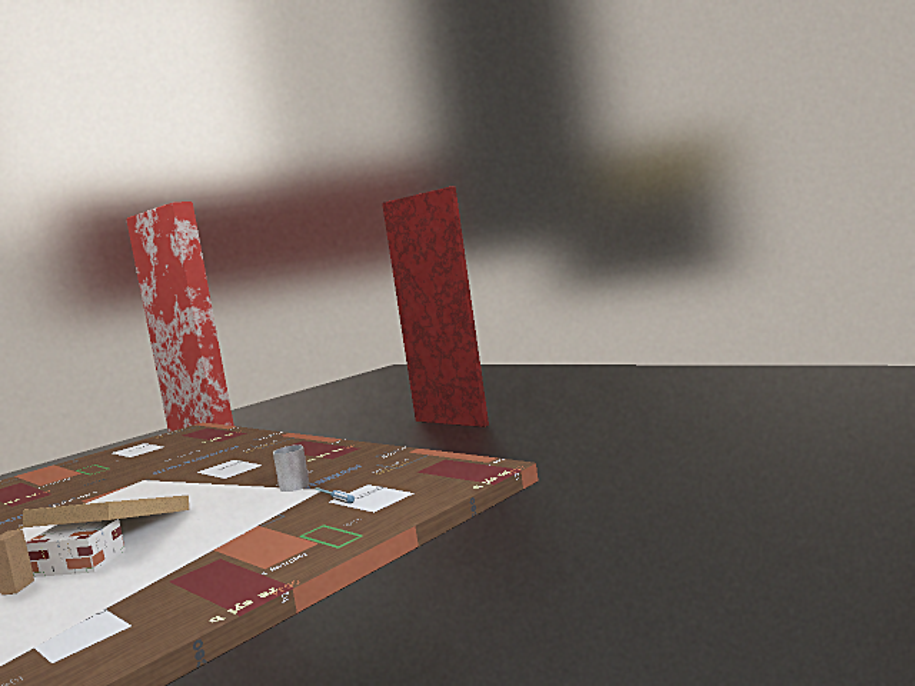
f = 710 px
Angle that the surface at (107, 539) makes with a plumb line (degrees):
0
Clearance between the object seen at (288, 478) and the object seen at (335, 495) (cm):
4.0
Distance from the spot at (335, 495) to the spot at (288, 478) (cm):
10.9
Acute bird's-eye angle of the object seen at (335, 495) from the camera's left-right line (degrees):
48
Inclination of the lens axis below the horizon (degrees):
7
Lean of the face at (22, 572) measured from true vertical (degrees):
0
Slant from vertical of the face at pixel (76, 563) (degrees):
0
